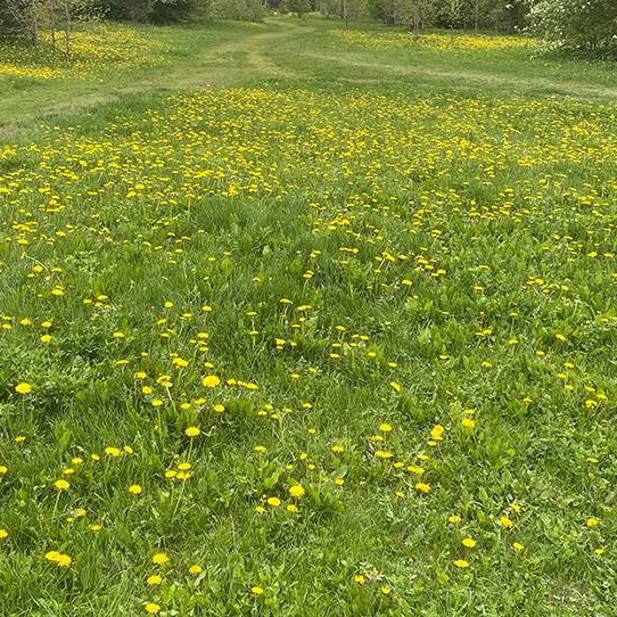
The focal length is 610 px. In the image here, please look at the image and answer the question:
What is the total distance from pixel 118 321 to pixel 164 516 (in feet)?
6.15

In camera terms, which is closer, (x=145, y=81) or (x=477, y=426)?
(x=477, y=426)

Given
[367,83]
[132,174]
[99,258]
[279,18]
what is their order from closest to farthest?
[99,258] → [132,174] → [367,83] → [279,18]

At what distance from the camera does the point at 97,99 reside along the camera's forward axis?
1449cm

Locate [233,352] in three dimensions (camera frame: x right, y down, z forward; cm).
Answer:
(-55, 31, 447)

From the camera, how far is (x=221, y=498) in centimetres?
322

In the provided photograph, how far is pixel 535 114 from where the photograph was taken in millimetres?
14008

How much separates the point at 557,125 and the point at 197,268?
10224 millimetres

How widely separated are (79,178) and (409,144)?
5.67 metres

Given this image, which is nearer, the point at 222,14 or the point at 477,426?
the point at 477,426

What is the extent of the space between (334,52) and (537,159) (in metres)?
22.7

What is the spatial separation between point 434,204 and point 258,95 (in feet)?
33.1

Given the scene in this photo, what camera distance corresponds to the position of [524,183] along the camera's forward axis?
27.0 feet

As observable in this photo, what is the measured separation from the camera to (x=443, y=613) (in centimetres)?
275

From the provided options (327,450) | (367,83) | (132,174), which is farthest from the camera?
(367,83)

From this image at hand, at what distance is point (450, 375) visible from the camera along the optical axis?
4342 millimetres

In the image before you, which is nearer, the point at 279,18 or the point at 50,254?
the point at 50,254

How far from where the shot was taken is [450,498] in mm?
3394

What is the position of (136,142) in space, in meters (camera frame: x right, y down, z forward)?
(-2.95, -2.83, 10.09)

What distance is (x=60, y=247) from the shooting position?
5.67m

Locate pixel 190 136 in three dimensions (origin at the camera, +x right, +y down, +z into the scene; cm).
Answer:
(-217, -317, 1088)

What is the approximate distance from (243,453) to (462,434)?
132 cm

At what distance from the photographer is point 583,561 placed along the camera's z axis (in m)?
3.04
